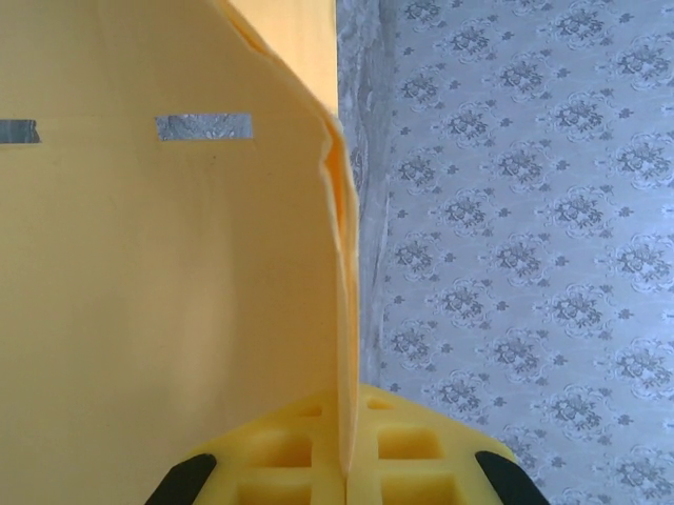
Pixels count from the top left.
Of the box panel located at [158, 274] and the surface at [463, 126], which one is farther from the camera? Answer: surface at [463, 126]
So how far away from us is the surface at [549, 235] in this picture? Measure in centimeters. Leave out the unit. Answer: 49.2
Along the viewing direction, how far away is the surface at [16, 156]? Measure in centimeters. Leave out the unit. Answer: 8.6
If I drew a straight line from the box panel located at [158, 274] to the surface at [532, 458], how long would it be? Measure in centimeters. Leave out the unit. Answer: 52.6
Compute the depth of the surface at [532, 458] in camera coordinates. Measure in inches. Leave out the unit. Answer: 18.8
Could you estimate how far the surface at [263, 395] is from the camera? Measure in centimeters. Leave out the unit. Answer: 9.1
